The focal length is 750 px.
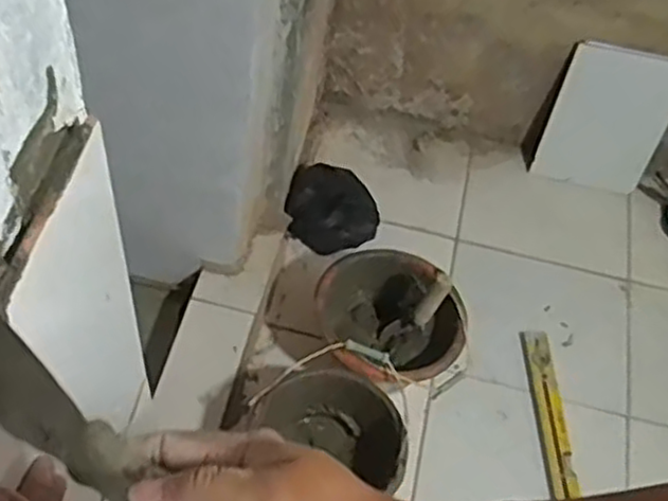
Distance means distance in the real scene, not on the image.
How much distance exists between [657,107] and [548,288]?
0.541 metres

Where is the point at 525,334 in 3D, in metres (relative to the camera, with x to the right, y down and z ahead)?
(0.421, 0.189, 1.677)

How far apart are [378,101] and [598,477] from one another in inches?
42.28

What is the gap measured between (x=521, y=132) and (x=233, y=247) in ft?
2.760

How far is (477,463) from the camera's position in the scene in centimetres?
143.6

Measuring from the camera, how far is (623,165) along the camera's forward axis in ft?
6.509

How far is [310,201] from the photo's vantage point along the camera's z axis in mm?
1734

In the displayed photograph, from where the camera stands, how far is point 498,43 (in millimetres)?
1839

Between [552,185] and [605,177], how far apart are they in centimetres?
14.4

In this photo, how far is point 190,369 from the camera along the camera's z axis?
4.777 feet

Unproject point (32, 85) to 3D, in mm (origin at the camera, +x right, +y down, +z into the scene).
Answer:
(-163, -88, 396)

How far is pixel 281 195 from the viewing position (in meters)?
1.721

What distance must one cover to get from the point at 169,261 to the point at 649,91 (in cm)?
123.6

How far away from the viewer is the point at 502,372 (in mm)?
1640

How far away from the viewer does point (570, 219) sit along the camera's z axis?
6.234 feet

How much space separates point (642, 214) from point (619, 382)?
19.97 inches

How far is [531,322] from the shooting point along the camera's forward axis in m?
1.717

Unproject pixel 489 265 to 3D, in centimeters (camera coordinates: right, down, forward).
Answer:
(36.9, 3.9, 181.9)
